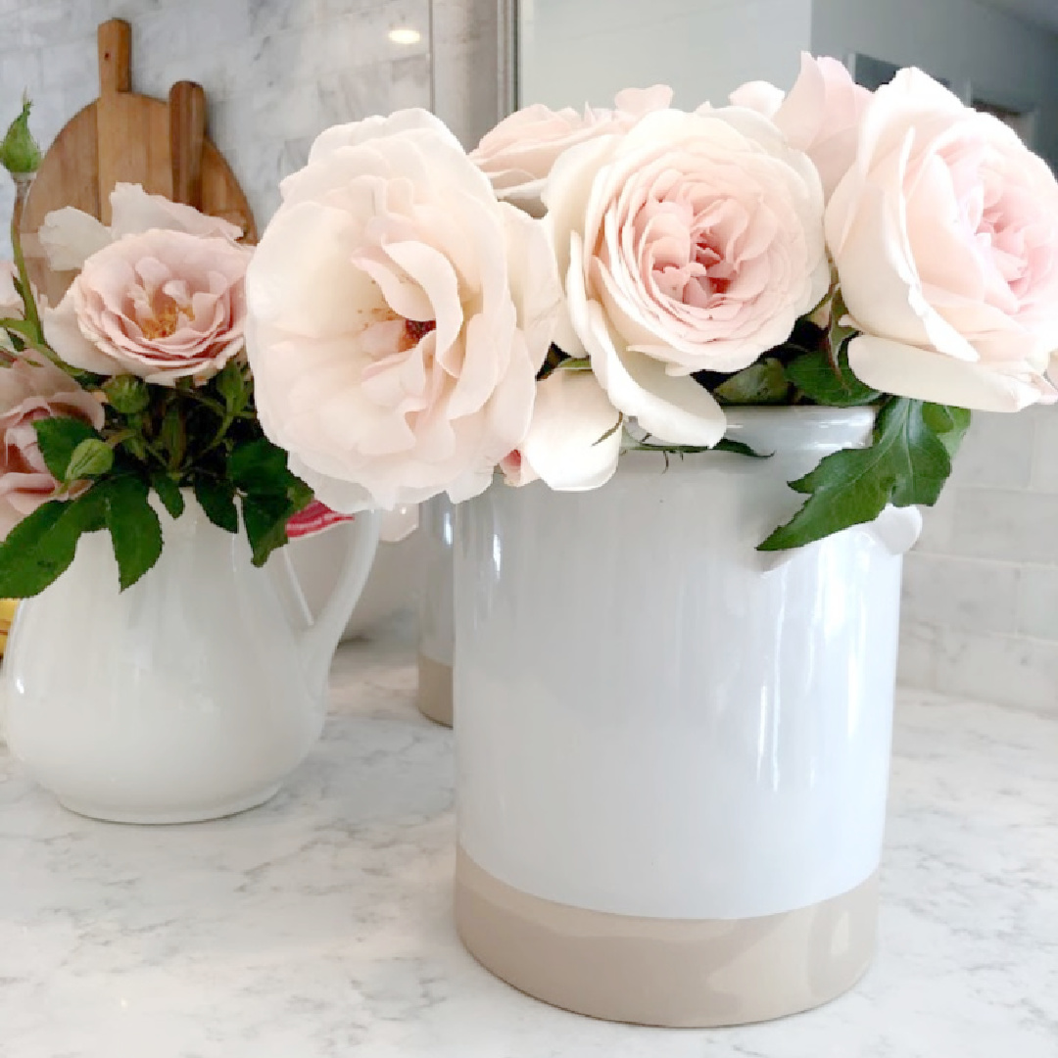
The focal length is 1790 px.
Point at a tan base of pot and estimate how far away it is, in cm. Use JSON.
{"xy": [668, 954], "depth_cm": 54.6}
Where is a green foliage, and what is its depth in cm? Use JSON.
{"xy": [876, 473], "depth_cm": 51.1}
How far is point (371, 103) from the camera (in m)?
1.304
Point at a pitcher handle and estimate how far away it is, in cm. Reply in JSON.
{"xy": [339, 598], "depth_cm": 73.0}
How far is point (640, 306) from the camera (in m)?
0.473
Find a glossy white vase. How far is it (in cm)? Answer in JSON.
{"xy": [675, 735], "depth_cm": 53.5}
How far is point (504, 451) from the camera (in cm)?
48.1
